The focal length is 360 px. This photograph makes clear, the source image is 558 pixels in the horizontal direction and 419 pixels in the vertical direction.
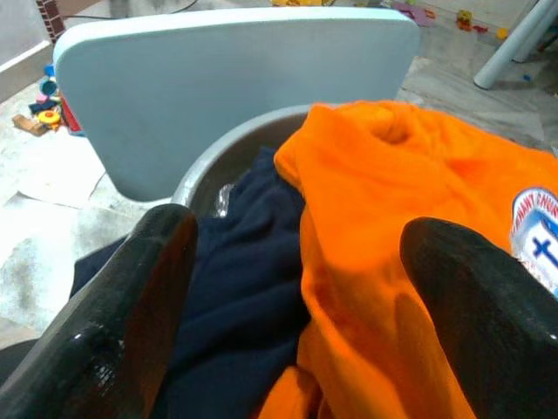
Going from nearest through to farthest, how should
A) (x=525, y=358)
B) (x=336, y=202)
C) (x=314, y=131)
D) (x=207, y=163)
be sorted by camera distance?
(x=525, y=358) → (x=336, y=202) → (x=314, y=131) → (x=207, y=163)

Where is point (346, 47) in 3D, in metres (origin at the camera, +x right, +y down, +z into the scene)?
(0.067, -0.167, 0.361)

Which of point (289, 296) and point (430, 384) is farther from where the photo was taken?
point (289, 296)

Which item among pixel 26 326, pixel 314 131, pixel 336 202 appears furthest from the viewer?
pixel 26 326

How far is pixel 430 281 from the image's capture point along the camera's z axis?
0.089 meters

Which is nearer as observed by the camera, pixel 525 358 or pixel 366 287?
pixel 525 358

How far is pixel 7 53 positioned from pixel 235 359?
4.151 feet

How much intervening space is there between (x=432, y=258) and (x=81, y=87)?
303 millimetres

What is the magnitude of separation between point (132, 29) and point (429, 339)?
0.961ft

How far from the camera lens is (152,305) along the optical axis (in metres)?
0.067

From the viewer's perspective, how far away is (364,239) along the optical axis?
0.124 metres

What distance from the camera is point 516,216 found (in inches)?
7.50

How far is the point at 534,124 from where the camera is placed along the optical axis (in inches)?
57.96

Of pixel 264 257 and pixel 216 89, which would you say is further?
pixel 216 89

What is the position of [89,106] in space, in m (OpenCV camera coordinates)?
(-0.165, -0.088, 0.299)

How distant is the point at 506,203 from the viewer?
20.4cm

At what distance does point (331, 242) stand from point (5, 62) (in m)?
1.293

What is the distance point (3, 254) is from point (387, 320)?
0.961m

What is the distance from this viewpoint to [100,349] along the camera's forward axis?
5.6 cm

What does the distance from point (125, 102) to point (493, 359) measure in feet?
1.068

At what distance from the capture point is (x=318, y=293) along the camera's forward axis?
12.8cm

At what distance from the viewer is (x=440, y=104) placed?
4.706ft

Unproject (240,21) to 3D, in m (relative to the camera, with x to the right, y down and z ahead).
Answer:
(-0.036, -0.160, 0.298)
